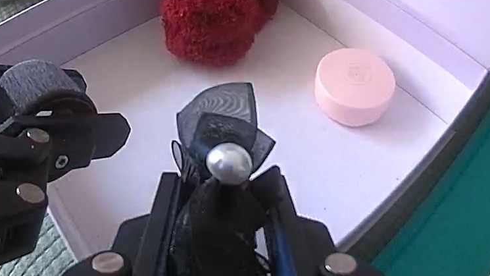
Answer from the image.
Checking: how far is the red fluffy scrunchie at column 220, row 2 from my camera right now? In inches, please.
10.0
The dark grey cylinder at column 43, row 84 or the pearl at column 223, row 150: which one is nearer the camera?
pearl
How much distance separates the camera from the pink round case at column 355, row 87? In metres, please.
0.234
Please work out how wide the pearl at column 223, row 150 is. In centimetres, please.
1.1
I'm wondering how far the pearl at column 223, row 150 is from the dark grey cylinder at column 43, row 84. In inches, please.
3.0
